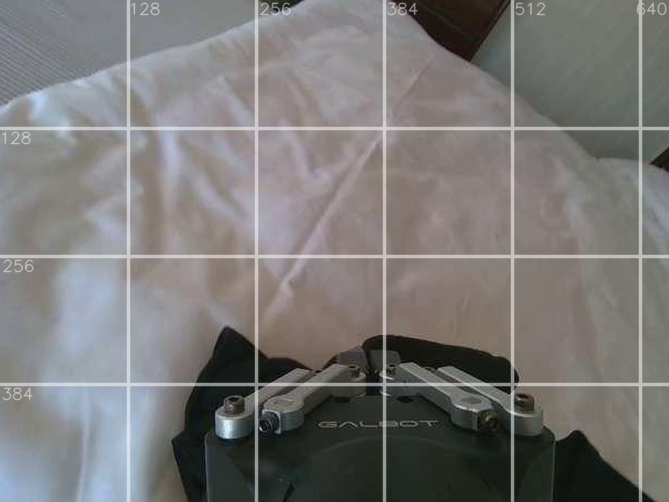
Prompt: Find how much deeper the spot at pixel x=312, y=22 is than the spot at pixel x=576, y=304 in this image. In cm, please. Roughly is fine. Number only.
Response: 29

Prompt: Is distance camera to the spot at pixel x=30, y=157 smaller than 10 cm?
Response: nope

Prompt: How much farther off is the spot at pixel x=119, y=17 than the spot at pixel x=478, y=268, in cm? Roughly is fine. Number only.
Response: 34

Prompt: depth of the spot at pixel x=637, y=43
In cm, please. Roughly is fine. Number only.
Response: 267

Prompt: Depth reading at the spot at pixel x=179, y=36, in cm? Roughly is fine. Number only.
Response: 92

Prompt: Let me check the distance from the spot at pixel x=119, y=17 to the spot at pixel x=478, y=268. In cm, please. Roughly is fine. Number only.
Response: 84

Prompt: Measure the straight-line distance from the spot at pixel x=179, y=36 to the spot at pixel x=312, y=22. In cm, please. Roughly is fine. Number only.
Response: 29

